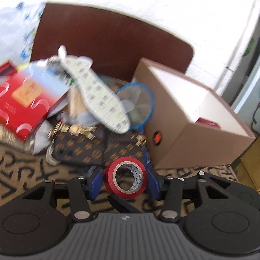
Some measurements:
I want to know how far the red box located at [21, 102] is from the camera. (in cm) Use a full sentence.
The range from the camera to the red box located at [21, 102] is 17.6 cm.

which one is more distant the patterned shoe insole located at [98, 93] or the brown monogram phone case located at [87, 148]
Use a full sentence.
Depth comparison of the patterned shoe insole located at [98, 93] and the brown monogram phone case located at [87, 148]: the farther is the patterned shoe insole.

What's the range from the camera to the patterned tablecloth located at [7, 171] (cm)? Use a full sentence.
From the lens, the patterned tablecloth located at [7, 171] is about 15.3 cm away.

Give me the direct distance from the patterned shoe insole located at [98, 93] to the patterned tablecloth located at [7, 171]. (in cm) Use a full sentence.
The Euclidean distance from the patterned shoe insole located at [98, 93] to the patterned tablecloth located at [7, 171] measures 20.5 cm.

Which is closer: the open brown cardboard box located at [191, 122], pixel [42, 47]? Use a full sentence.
Between the open brown cardboard box located at [191, 122] and pixel [42, 47], the one more in the foreground is the open brown cardboard box located at [191, 122].

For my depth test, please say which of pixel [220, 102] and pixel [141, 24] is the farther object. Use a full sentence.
As for pixel [220, 102] and pixel [141, 24], the farther away is pixel [220, 102].

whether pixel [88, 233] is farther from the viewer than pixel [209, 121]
No

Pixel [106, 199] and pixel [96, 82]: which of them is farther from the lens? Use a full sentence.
In this photo, of pixel [106, 199] and pixel [96, 82], the more distant one is pixel [96, 82].

